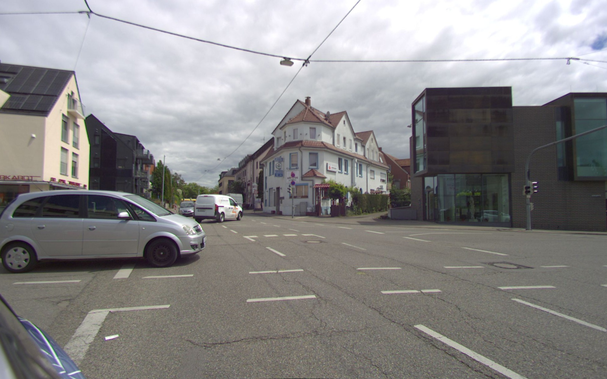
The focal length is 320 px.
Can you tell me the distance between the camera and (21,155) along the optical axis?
898 inches

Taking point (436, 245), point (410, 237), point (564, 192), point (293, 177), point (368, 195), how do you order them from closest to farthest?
1. point (436, 245)
2. point (410, 237)
3. point (564, 192)
4. point (293, 177)
5. point (368, 195)

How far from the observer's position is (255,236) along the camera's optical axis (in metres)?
12.0

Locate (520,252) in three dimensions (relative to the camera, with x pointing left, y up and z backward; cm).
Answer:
(-615, -173, -875)

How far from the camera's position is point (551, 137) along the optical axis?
2290 cm

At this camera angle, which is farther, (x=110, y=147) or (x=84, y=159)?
(x=110, y=147)

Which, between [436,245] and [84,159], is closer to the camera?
[436,245]

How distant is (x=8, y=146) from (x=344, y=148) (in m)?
31.8

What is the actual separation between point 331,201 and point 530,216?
19.2 m

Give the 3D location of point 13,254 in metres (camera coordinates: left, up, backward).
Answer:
(5.45, -1.22, -6.03)

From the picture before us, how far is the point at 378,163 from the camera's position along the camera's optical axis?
163ft

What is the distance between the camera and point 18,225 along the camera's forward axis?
236 inches

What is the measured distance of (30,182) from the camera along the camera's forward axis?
2288 cm

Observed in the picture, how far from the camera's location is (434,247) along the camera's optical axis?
9594mm

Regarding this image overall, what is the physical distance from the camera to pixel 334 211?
31766 millimetres

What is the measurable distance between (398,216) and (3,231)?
26.9 m

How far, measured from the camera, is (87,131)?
107 ft

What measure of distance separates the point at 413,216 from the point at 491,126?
917 cm

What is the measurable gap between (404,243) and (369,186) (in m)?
36.8

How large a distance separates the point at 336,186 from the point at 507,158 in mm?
14204

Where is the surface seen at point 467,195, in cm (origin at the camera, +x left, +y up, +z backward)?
(-3067, -120, -5748)

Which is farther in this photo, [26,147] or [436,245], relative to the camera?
[26,147]

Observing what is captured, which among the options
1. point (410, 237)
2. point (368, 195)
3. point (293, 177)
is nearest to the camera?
point (410, 237)
